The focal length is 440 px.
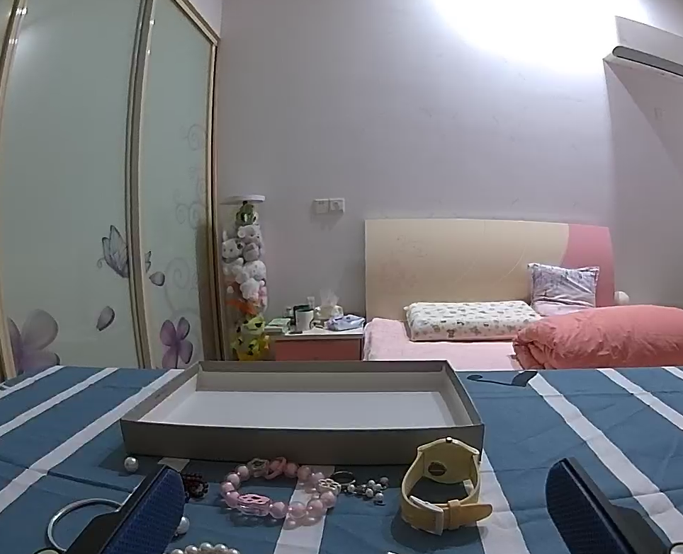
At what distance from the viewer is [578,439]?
1.149 ft

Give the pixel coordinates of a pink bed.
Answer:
[443, 354]

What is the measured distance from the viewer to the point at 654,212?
7.398 ft

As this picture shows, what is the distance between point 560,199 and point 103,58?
2410 mm

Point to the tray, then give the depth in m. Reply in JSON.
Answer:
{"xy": [295, 440], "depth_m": 0.334}

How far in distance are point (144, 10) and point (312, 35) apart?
1.12 metres

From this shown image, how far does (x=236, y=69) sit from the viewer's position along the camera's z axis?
2.44 meters

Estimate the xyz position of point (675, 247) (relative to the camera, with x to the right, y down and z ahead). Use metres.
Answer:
(2.156, -0.276, 2.247)

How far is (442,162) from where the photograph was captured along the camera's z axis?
237.6 cm

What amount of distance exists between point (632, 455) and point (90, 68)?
1789 mm

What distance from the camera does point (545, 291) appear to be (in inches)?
85.92

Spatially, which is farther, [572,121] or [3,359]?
[572,121]

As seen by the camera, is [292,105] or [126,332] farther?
[292,105]

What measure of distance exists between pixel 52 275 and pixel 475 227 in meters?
2.03

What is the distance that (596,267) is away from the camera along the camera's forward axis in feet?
7.32

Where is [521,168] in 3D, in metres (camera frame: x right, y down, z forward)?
(1.023, -0.658, 2.332)

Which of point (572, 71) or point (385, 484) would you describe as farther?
point (572, 71)

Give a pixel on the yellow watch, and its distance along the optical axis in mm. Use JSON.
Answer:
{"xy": [441, 485], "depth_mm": 299}

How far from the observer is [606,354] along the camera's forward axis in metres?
1.13

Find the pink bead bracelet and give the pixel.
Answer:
(278, 494)

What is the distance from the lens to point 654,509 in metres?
0.22
